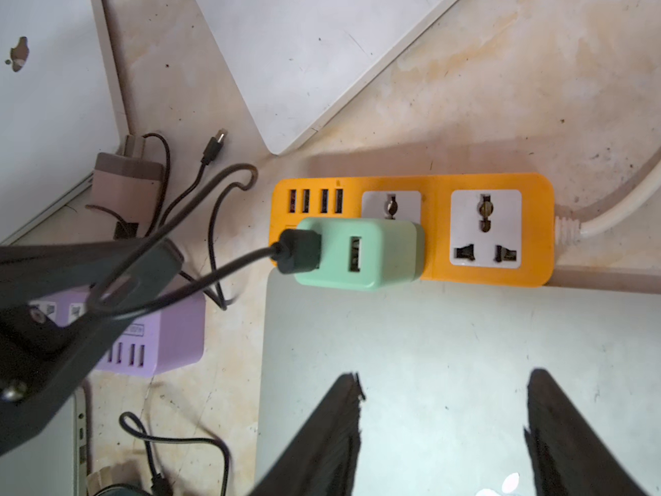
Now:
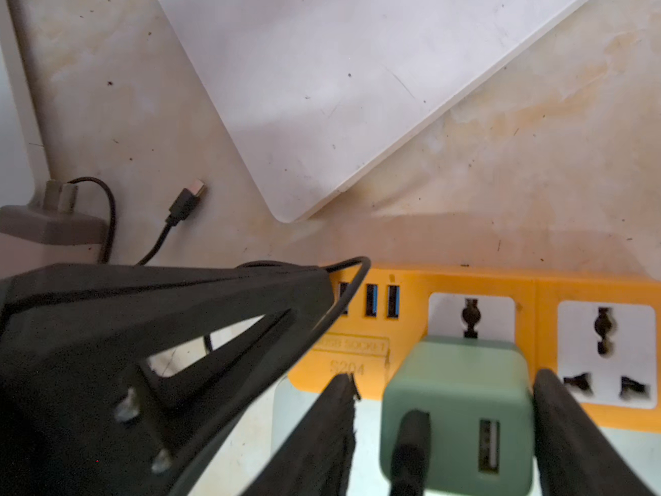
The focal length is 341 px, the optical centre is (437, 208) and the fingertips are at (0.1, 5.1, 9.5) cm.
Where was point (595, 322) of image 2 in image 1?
[478, 206]
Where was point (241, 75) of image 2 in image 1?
[248, 48]
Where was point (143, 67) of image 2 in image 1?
[188, 51]
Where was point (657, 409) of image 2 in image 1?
[520, 268]
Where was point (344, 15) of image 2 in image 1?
out of view
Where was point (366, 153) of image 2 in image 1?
[330, 97]
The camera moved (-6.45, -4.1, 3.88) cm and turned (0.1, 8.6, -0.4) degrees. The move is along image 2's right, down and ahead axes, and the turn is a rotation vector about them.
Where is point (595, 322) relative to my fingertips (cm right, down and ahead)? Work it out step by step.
Same point in image 1: (478, 206)
Lens distortion: small
With the camera's turn undone = (478, 206) rotated by (-0.1, -8.6, 0.4) degrees = (427, 207)
Shift in x = 427 − 595 = -168 px
Pixels from centre = 427 − 437 = -10 px
Depth = (focal length × move right − pixels from centre × move ahead) / shift = (341 × (-6.45) − (-10) × 3.88) / (-168) = (-2199.45 − (-38.8)) / (-168) = -2160.65 / (-168) = 12.9 cm
Right of the camera ≈ 6.0 cm
Down from the camera ≈ 4.1 cm
Offset = (right, down, depth) − fingertips = (6.0, 4.1, 12.9) − (0.1, 5.1, 9.5) = (5.9, -1.0, 3.4) cm
Would closing now pinch that exact spot? no
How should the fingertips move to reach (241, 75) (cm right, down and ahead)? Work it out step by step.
Same point in image 1: (248, 48)
Lens distortion: small
With the camera's turn undone = (248, 48) rotated by (-0.1, -8.6, 0.4) degrees = (176, 31)
Shift in x = 176 − 241 = -65 px
Pixels from centre = 176 − 437 = -261 px
Depth = (focal length × move right − pixels from centre × move ahead) / shift = (341 × (-6.45) − (-261) × 3.88) / (-65) = (-2199.45 − (-1012.68)) / (-65) = -1186.77 / (-65) = 18.3 cm
Right of the camera ≈ -10.6 cm
Down from the camera ≈ -6.7 cm
Offset = (right, down, depth) − fingertips = (-10.6, -6.7, 18.3) − (0.1, 5.1, 9.5) = (-10.7, -11.8, 8.8) cm
Would closing now pinch that exact spot? no
